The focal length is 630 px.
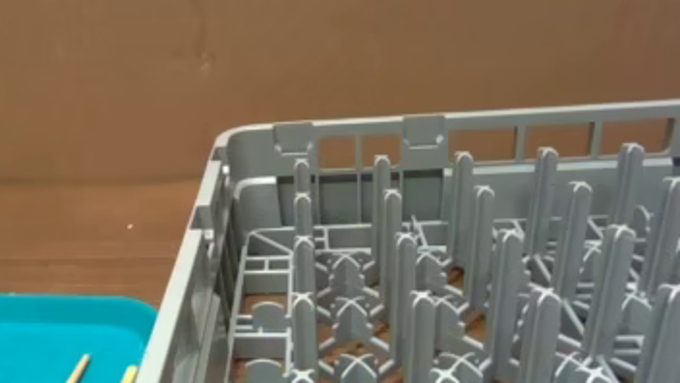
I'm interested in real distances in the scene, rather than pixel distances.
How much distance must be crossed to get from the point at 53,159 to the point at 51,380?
335 mm

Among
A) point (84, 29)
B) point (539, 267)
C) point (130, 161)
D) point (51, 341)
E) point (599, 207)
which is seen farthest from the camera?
point (130, 161)

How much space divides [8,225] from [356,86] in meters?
0.355

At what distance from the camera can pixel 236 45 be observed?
0.582 metres

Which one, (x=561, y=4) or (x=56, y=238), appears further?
(x=561, y=4)

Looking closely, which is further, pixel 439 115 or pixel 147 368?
pixel 439 115

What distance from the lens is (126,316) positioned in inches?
16.00

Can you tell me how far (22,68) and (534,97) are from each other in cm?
49.1

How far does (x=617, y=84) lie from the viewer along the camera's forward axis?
60.3 cm

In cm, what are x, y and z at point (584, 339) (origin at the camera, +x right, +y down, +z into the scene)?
(13.1, 8.1, 37.0)

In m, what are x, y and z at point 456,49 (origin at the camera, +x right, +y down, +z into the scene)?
(0.100, -0.126, 0.586)

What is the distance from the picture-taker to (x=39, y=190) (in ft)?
2.046

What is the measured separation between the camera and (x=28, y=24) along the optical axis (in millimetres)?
570

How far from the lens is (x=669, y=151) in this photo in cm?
48.9

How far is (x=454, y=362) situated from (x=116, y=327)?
22.0 cm

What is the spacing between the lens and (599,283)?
1.154 ft

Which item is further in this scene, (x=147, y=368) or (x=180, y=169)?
(x=180, y=169)

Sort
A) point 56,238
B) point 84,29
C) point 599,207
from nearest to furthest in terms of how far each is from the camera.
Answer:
1. point 599,207
2. point 56,238
3. point 84,29

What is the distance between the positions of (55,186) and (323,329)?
0.384 meters

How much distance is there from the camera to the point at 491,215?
39.4cm

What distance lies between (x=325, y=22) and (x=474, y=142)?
0.180 metres

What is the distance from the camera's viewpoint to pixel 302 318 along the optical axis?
0.363 meters

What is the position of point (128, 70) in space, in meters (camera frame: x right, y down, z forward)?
(-0.207, -0.119, 0.590)
